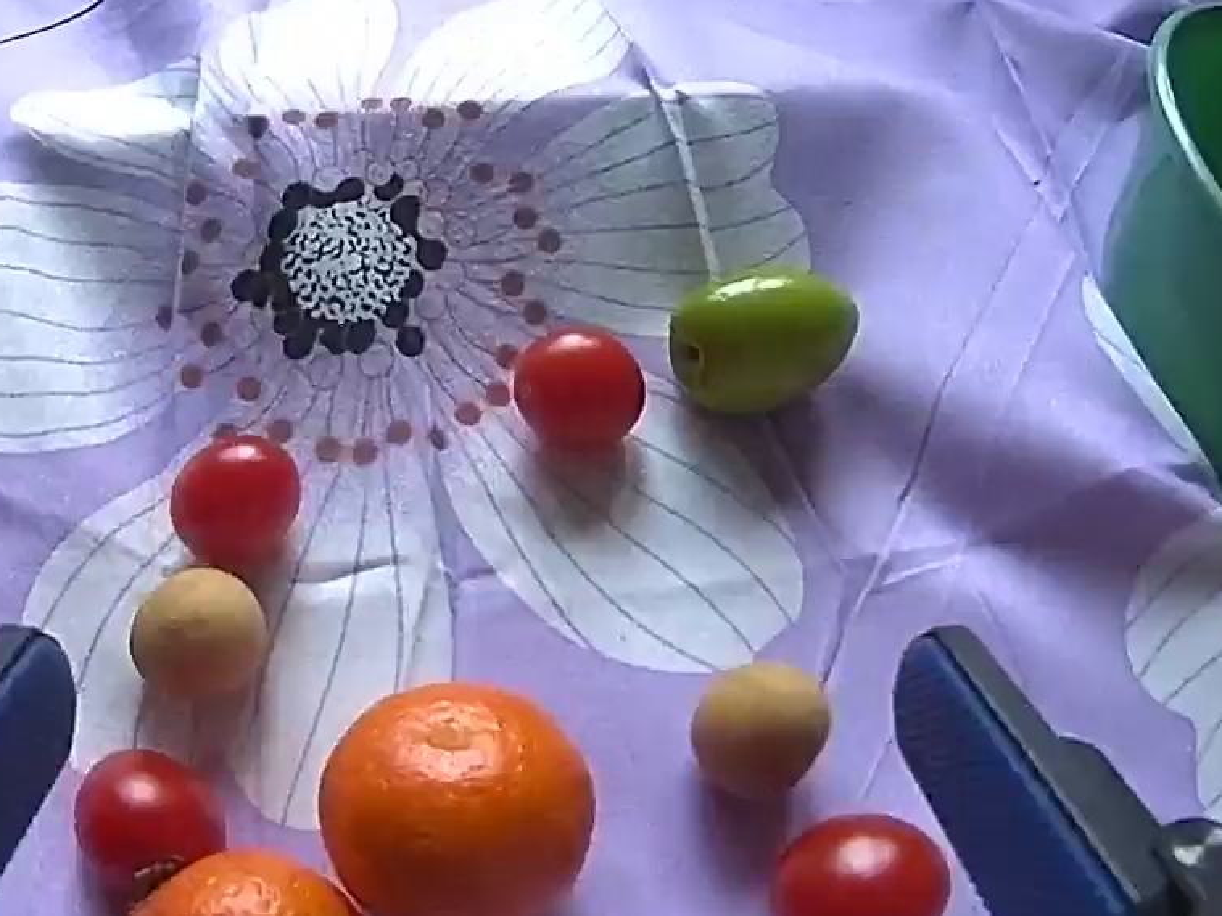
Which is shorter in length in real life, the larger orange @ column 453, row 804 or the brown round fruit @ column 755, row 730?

the brown round fruit

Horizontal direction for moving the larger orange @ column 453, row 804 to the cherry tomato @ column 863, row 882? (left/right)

right

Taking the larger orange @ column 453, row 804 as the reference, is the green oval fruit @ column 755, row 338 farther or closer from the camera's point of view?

farther

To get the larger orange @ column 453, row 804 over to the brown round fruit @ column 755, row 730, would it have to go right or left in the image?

right

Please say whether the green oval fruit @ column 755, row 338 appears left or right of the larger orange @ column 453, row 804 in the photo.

right

